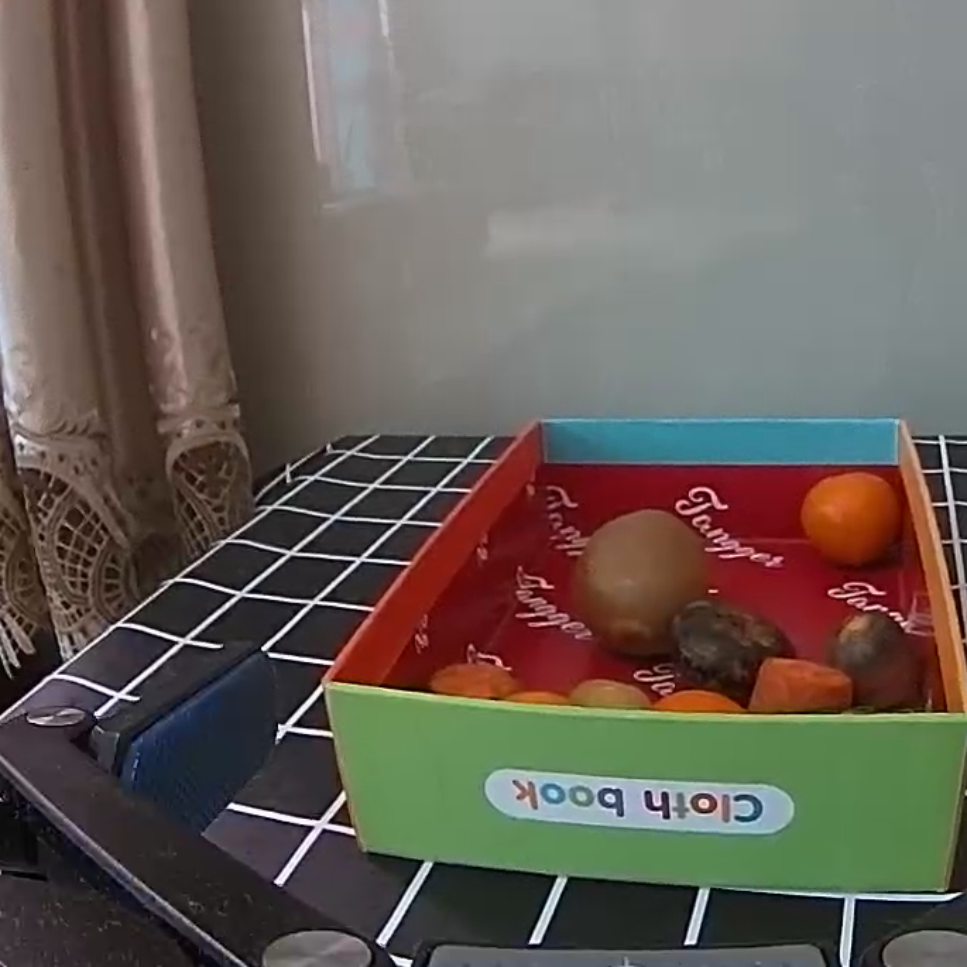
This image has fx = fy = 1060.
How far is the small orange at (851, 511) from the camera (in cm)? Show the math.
True size ≈ 4.2 cm
Edge pixels: (851, 472), (851, 568)
Apparent size = 568 - 472 = 96 px
Depth = focal length · true size / apparent size = 1060 · 4.2 / 96 = 46.4 cm
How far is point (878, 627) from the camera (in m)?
0.35
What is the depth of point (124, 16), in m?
0.62
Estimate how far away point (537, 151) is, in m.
0.68
